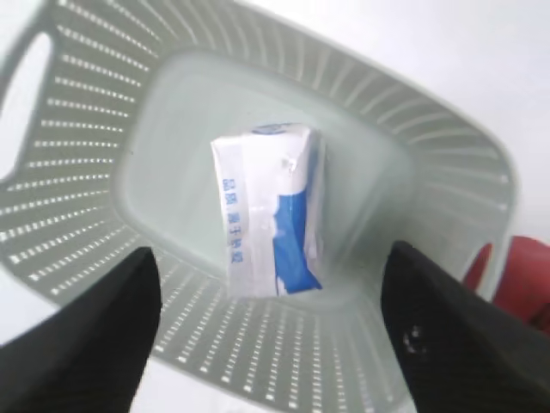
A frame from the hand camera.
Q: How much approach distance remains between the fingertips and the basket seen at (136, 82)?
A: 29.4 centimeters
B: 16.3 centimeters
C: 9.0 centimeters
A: B
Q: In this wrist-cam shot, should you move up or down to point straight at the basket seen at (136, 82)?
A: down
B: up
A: B
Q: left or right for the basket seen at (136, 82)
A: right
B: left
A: B
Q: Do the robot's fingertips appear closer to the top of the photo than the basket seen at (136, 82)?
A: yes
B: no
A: B
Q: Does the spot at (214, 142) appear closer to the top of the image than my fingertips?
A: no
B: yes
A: B
